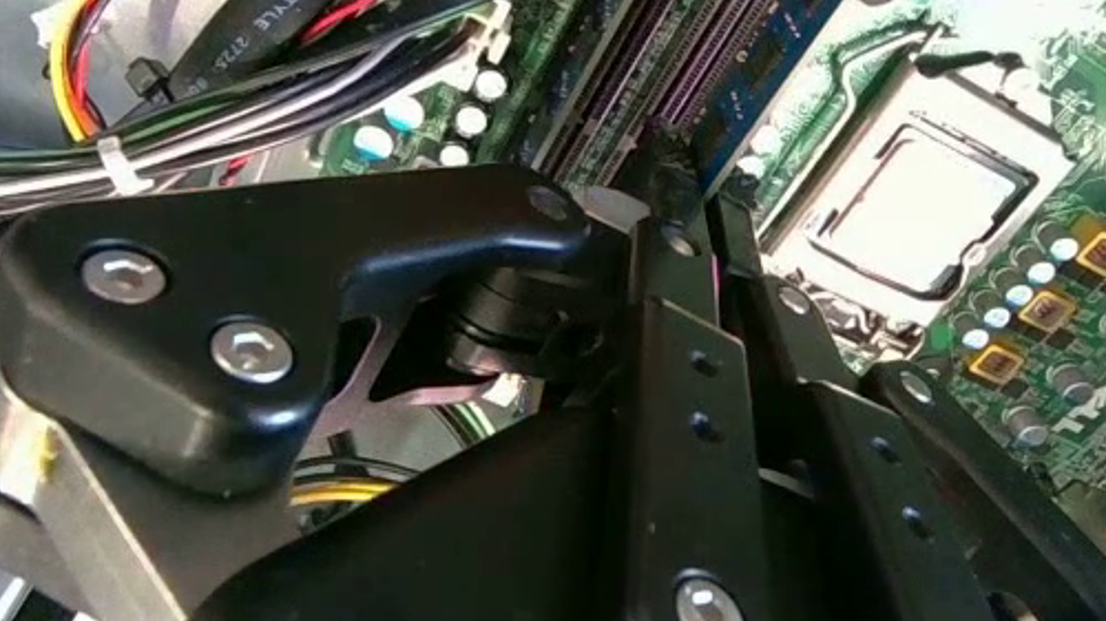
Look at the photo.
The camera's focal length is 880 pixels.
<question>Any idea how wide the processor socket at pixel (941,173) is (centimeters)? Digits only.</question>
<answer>5.5</answer>
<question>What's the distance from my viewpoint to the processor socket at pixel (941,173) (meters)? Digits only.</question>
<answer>0.185</answer>
